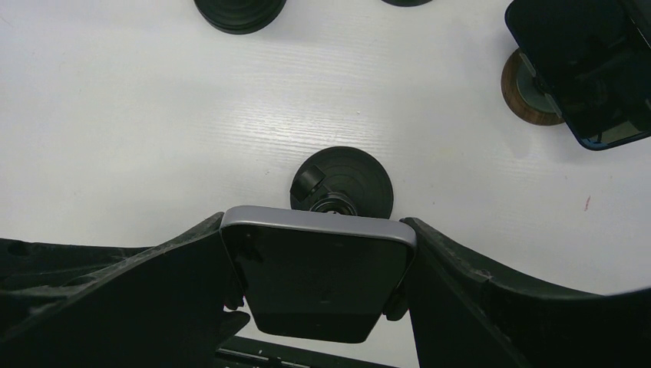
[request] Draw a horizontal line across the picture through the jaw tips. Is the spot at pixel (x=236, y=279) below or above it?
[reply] below
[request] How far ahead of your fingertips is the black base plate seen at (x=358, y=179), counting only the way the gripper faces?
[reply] around 14.9 centimetres
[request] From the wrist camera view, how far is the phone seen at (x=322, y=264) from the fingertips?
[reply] around 3.0 centimetres
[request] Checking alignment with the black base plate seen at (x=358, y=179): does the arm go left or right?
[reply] right
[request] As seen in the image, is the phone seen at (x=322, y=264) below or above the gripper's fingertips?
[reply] below
